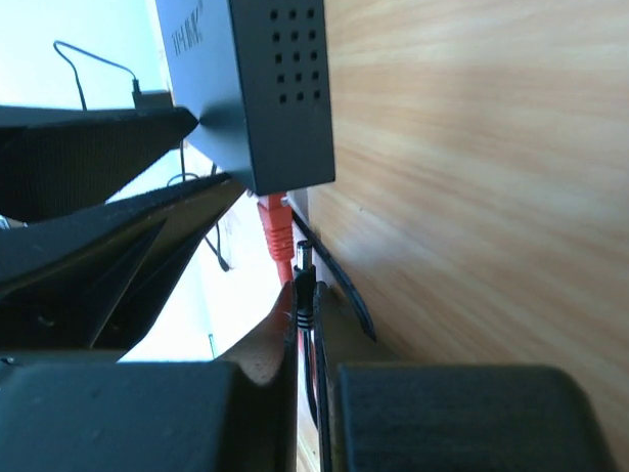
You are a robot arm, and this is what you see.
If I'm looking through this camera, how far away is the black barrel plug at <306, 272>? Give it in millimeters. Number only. 141
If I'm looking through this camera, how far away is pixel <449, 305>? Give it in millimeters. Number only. 83
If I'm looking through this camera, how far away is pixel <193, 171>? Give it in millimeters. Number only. 439
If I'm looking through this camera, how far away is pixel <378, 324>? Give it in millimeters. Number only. 114
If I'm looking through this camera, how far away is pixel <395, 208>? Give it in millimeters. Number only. 94
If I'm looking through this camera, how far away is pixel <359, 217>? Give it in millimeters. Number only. 111
